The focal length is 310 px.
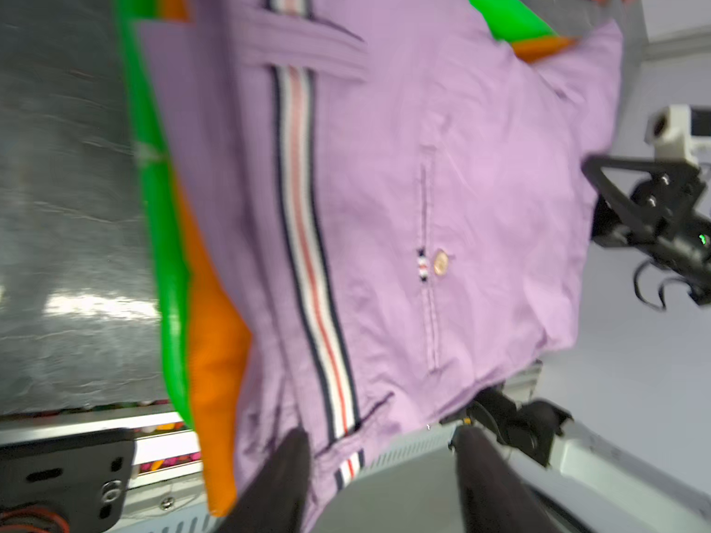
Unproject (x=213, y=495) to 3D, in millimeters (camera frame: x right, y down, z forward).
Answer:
(-61, 93, 140)

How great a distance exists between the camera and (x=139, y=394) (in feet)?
0.76

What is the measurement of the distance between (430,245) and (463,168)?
0.06 m

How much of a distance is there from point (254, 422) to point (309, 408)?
0.02 metres

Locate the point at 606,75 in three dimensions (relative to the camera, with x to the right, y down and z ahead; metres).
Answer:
(0.232, -0.165, 0.271)

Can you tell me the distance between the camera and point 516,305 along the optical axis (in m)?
0.27

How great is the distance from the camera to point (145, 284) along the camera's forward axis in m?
0.22

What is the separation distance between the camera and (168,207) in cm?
12.5

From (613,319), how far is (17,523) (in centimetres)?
87.8

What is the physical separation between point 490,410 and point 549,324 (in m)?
0.24

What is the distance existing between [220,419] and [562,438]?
459 mm

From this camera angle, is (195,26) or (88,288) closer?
(195,26)

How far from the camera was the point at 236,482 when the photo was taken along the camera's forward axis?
135 millimetres

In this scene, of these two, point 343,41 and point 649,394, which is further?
point 649,394

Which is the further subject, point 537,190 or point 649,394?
point 649,394

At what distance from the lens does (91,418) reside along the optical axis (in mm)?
219

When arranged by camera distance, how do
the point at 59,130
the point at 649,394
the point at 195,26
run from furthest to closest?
the point at 649,394 > the point at 59,130 > the point at 195,26

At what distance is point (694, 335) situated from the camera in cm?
53.8

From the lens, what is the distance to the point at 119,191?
19.6 cm

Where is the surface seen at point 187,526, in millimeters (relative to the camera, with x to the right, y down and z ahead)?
(-146, 213, 283)

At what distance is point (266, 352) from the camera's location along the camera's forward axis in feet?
0.41

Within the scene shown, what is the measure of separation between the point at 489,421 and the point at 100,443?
1.574ft

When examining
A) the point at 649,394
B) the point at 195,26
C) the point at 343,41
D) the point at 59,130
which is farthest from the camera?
the point at 649,394
